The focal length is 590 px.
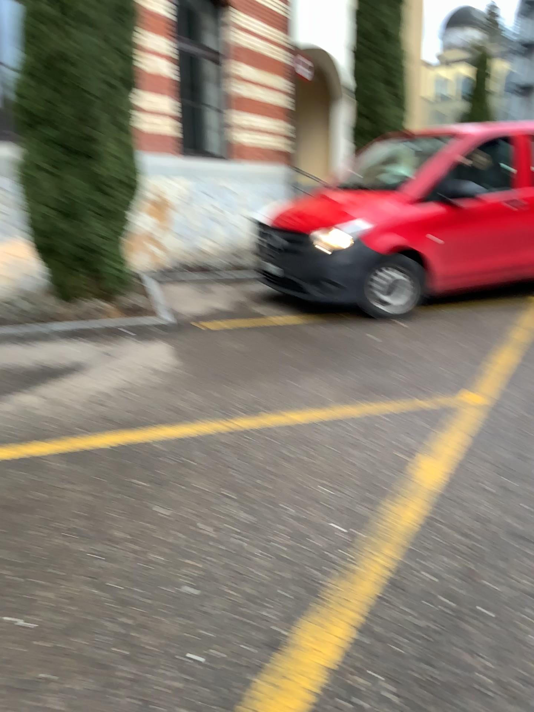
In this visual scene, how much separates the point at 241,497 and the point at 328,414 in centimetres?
90

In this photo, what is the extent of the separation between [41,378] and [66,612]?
7.40 ft

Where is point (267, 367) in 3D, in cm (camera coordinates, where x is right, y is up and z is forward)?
(1, -14, 429)

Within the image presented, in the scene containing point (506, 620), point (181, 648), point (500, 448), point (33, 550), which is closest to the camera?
point (181, 648)

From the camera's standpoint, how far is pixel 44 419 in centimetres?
354

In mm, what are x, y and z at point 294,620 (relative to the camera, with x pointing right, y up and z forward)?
(92, -860, 1859)

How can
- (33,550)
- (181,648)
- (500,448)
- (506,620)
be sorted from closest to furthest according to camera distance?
1. (181,648)
2. (506,620)
3. (33,550)
4. (500,448)

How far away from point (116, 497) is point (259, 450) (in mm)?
751

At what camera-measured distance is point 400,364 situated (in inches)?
171

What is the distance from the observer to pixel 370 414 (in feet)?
10.9

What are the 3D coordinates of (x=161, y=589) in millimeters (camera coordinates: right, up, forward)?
(-356, -823, 2006)

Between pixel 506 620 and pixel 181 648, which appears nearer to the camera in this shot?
pixel 181 648

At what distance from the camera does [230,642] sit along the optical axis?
176 centimetres

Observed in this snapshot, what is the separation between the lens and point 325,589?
1.94 m

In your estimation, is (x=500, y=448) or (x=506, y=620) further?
(x=500, y=448)

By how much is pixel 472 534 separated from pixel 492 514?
0.75 feet

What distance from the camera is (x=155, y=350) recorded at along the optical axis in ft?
15.5

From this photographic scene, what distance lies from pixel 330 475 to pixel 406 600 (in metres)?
0.86

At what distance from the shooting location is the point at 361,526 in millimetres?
2385

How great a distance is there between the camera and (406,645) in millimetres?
1744

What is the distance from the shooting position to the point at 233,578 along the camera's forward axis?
207 centimetres

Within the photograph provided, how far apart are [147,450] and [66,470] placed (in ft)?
1.30
